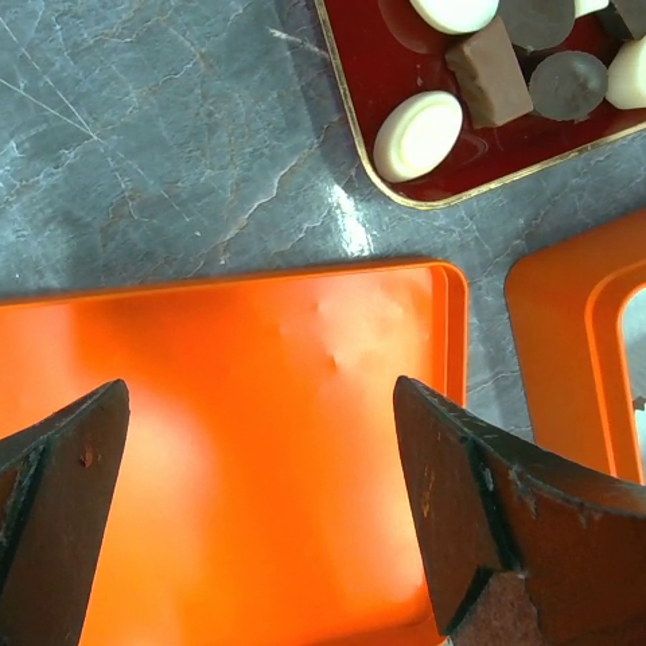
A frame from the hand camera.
(1) In a straight line, how far is the chocolate at (483, 63) from the fingertips?
Solution: Around 14.6 cm
(2) how much further does the gripper need to advance to be level with the red tray at (385, 53)
Solution: Around 12.6 cm
(3) Quick one: lateral offset from the jaws to the red tray at (385, 53)?
Solution: Right by 4.7 cm
(4) how far the orange lid at (260, 528) from gripper fingers
Solution: Around 12.4 cm
